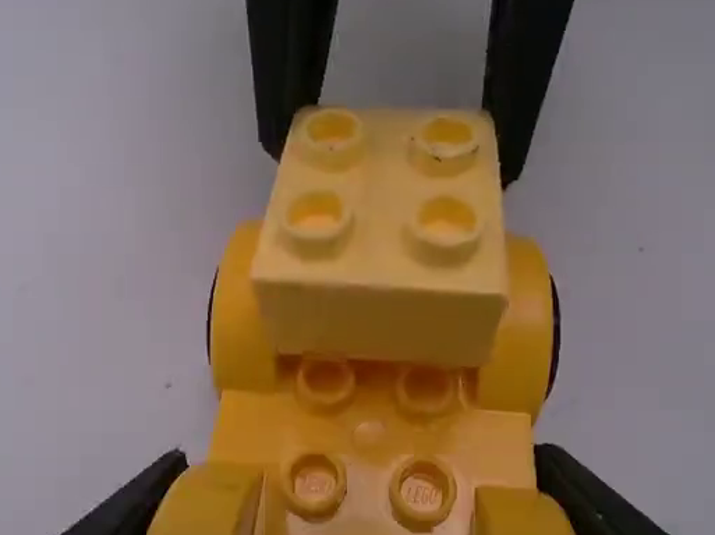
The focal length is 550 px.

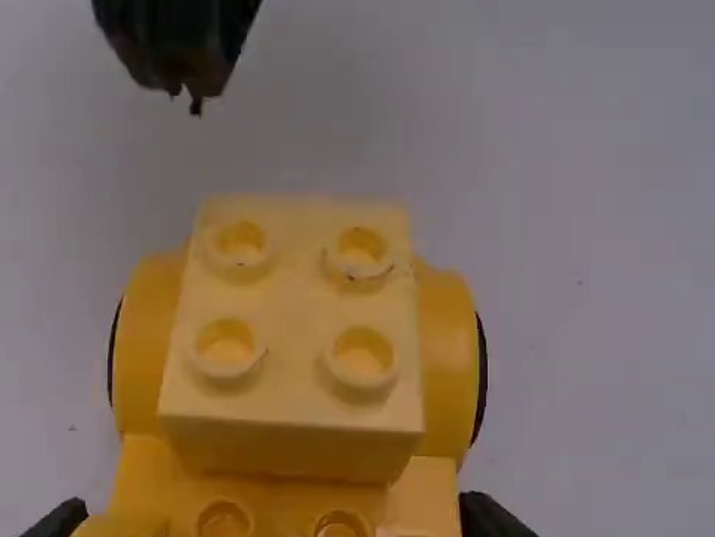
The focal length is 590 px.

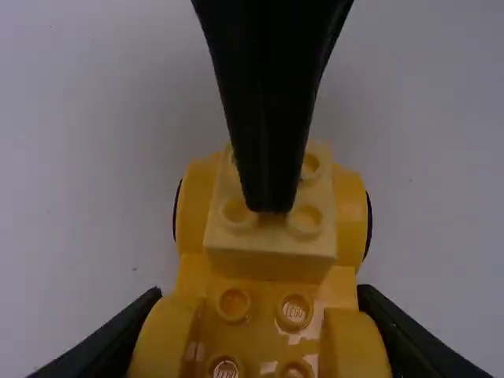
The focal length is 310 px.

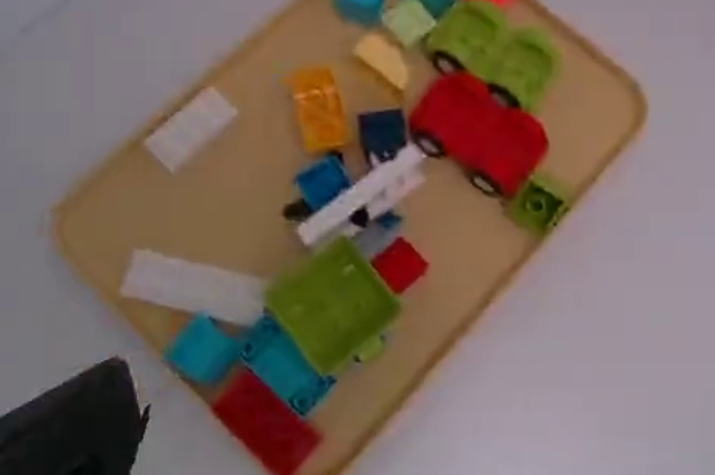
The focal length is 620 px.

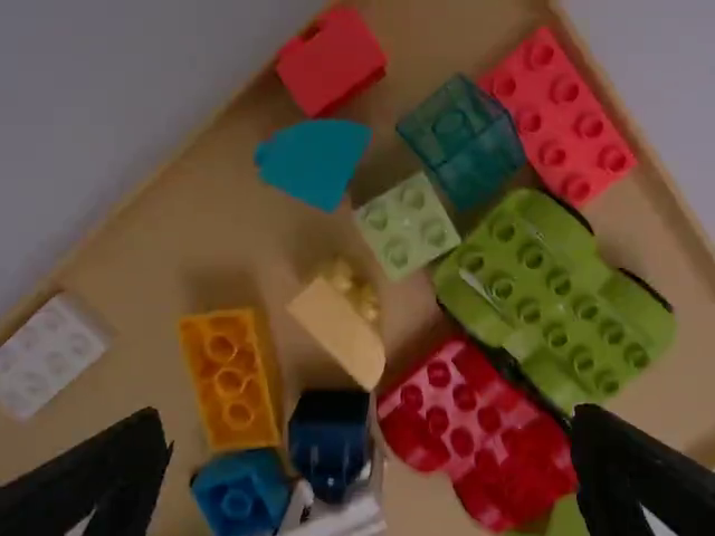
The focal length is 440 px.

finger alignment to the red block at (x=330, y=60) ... left by 1 cm, up by 7 cm
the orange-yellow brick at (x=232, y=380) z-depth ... 19 cm
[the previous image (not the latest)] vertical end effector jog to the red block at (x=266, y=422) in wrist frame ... down by 23 cm
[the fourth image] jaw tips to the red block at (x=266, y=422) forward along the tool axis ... 20 cm
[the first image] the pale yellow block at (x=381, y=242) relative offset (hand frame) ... right by 0 cm, up by 5 cm, back by 0 cm
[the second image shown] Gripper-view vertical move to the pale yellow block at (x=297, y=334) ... up
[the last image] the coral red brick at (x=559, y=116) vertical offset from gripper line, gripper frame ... up by 5 cm
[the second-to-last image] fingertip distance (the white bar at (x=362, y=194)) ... 31 cm
